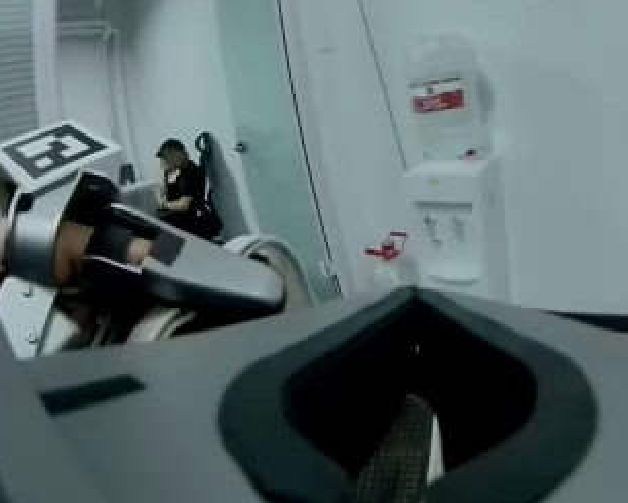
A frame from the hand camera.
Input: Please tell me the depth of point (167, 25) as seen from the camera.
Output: Point (167, 25) sits about 229.2 centimeters away.
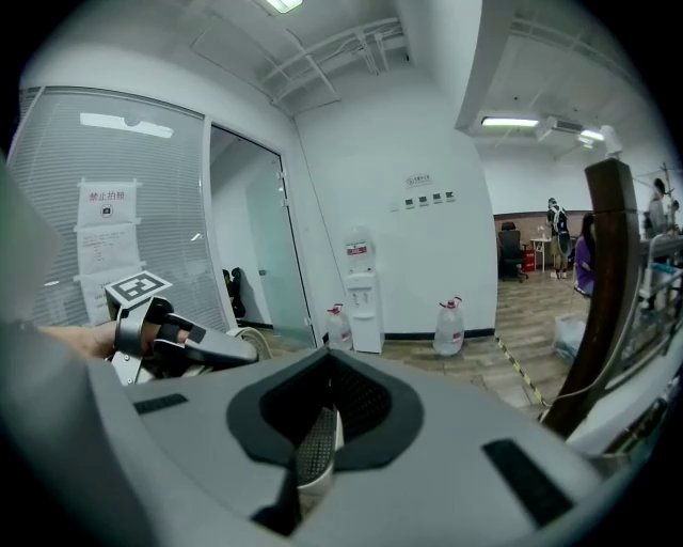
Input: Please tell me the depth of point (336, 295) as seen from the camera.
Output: Point (336, 295) sits about 182.8 centimeters away.
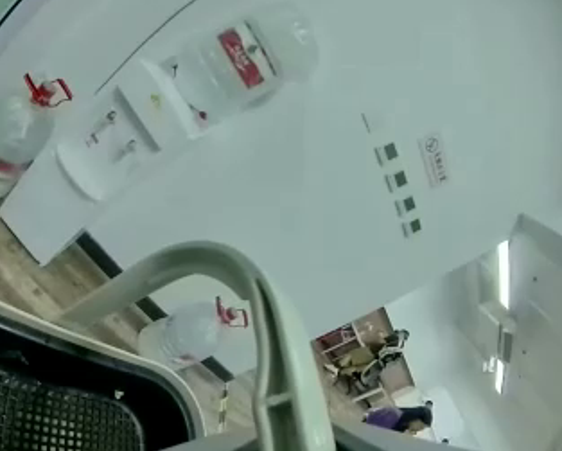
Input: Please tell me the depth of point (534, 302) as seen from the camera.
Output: Point (534, 302) sits about 269.0 centimeters away.
